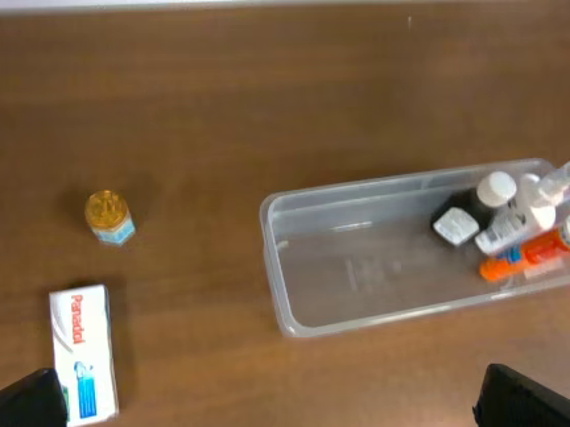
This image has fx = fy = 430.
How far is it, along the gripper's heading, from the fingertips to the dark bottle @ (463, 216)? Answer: 34.6 centimetres.
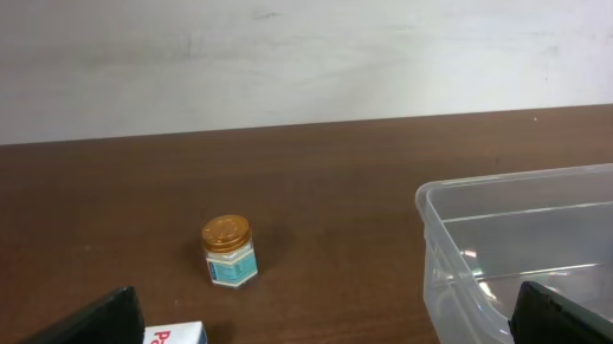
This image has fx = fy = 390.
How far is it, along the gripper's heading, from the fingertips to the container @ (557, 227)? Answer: 18.0 centimetres.
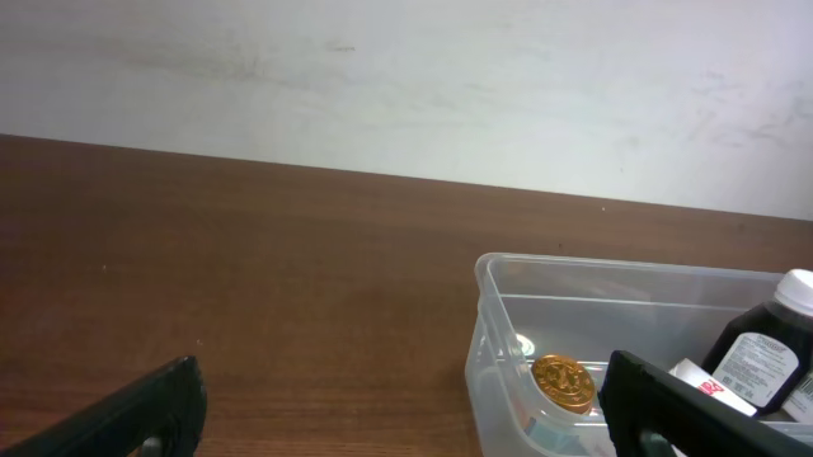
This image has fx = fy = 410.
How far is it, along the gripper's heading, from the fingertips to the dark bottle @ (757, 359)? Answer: 15.7 centimetres.
